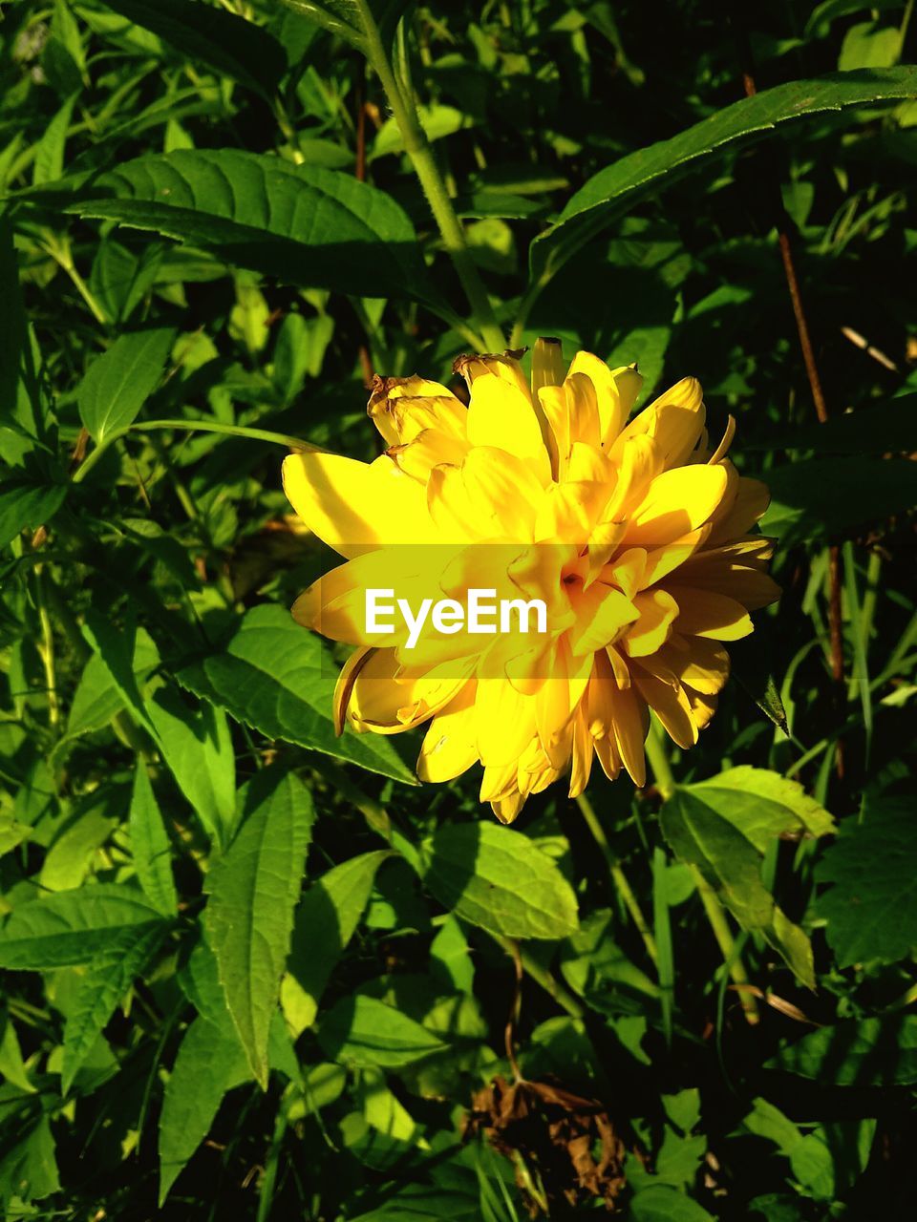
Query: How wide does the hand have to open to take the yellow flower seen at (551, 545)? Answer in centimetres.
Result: 7.5 cm
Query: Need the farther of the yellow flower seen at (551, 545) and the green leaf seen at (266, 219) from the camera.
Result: the green leaf
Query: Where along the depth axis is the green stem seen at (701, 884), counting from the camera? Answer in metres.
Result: 0.313 m
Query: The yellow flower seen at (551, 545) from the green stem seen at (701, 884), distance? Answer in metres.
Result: 0.108 m
